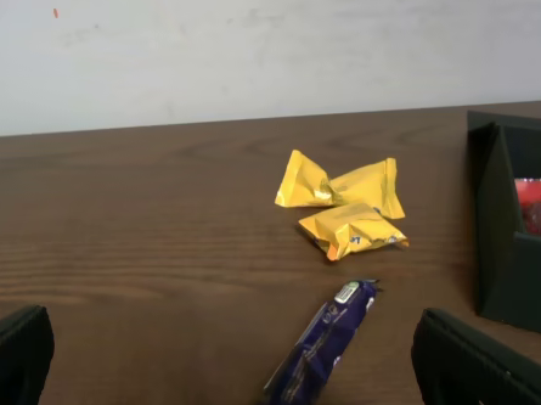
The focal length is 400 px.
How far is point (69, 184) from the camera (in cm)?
46.6
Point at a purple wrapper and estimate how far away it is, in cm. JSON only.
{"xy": [325, 342], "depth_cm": 23.3}
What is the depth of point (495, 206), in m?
0.30
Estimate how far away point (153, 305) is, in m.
0.31
